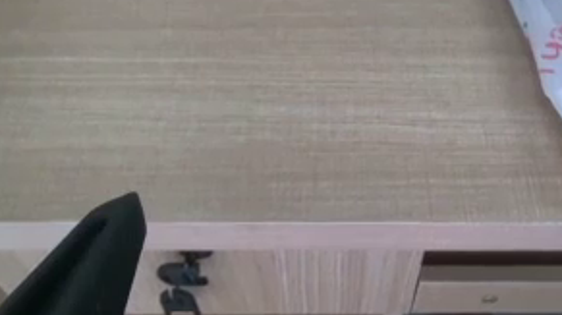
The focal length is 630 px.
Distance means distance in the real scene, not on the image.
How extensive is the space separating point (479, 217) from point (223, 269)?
0.545ft

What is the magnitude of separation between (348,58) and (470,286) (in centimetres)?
17.6

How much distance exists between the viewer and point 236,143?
14.94 inches

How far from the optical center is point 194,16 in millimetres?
456

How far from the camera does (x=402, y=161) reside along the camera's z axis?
0.366 metres

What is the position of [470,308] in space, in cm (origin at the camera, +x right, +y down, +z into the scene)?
(14.2, 11.2, 45.5)

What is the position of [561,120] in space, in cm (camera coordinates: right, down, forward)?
(17.2, -2.2, 38.2)

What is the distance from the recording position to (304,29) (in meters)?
0.444

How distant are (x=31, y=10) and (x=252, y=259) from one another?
0.765 ft

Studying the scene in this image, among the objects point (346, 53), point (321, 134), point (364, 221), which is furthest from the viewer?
point (346, 53)

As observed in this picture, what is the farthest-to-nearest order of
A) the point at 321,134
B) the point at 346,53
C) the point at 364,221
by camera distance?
1. the point at 346,53
2. the point at 321,134
3. the point at 364,221

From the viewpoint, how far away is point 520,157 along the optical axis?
365mm

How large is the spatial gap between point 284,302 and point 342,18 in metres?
0.203

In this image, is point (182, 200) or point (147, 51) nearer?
point (182, 200)

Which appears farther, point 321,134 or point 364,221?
point 321,134

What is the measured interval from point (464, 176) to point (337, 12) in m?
0.161

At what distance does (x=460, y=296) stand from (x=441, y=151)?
0.424 ft

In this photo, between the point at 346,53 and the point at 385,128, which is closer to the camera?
the point at 385,128

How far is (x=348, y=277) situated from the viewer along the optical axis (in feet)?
1.365

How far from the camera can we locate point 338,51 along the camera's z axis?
1.405 feet

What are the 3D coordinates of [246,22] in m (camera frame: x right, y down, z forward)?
(-0.022, -0.090, 0.450)

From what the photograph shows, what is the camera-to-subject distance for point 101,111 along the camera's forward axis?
0.401 metres

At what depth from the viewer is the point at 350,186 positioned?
14.01 inches
